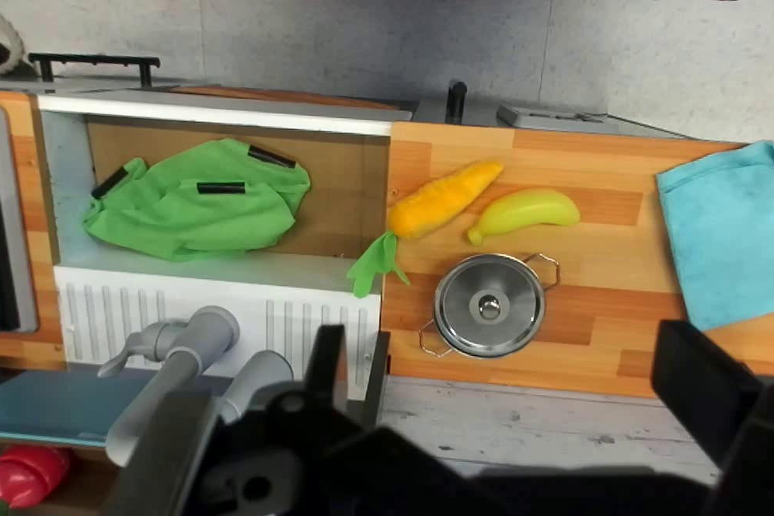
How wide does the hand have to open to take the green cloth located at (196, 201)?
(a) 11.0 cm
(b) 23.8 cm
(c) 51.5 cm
a
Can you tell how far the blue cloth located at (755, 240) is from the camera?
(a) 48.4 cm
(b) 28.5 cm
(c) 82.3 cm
a
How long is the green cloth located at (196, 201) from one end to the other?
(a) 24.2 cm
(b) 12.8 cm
a
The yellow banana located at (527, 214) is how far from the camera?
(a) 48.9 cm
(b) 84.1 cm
a
